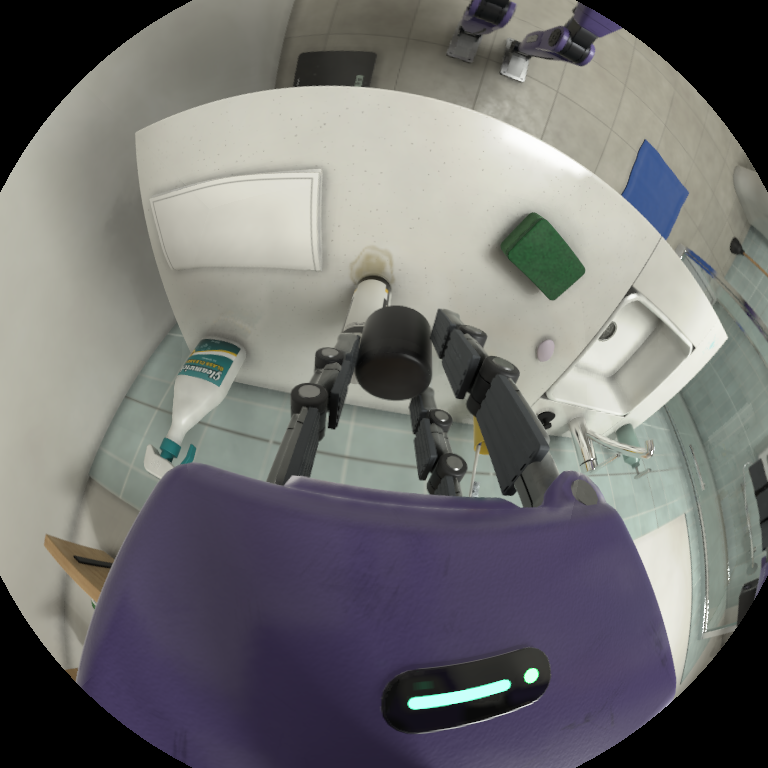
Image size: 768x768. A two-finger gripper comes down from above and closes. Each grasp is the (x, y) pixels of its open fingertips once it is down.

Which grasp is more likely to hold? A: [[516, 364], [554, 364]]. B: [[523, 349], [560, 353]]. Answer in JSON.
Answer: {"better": "B", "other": "misses"}

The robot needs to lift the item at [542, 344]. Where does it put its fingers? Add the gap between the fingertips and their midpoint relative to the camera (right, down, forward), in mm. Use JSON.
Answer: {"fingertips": [[541, 366], [546, 329]], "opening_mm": 85, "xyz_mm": [259, -57, 361]}

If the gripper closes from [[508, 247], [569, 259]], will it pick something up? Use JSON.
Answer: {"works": false, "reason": "too_narrow"}

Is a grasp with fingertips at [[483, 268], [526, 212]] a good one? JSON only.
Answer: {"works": false, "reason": "finger_hits_object"}

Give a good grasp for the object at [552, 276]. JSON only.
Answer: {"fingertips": [[518, 276], [564, 231]]}

